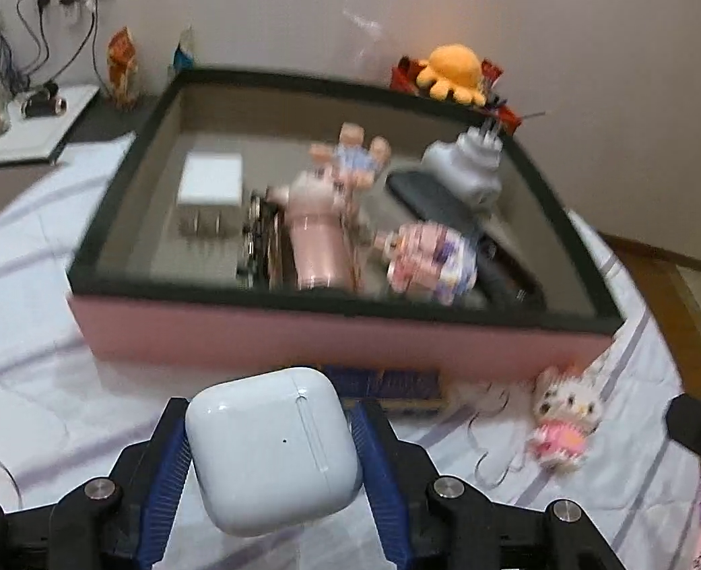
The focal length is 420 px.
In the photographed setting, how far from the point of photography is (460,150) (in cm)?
30.4

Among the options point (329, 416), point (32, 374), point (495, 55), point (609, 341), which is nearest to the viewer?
point (329, 416)

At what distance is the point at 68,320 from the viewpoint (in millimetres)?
179

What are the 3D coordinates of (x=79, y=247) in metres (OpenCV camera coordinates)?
(-0.111, -0.017, 0.145)

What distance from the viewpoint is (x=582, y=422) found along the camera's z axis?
193 millimetres

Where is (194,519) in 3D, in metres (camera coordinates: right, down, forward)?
(-0.059, 0.094, 0.138)

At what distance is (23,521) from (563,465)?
0.230 m

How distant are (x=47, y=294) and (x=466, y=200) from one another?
0.295 meters

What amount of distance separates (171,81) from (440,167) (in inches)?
8.52

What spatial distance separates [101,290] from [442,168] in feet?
0.858

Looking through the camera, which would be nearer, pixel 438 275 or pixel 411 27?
pixel 438 275

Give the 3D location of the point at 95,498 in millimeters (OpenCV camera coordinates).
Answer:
(-47, 41, 61)

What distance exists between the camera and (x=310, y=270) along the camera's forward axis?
0.195 meters

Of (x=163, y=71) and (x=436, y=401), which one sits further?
(x=163, y=71)

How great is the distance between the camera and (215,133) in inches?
12.48

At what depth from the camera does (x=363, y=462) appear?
0.102 metres

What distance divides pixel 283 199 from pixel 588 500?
0.251 meters

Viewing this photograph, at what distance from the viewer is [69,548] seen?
0.047 meters

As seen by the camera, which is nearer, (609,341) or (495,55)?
(609,341)

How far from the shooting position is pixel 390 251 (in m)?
0.240

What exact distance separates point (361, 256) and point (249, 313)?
0.370 feet

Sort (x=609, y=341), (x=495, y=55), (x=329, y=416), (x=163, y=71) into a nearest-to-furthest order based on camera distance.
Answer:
(x=329, y=416), (x=609, y=341), (x=163, y=71), (x=495, y=55)

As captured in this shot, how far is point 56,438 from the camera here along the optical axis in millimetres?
139
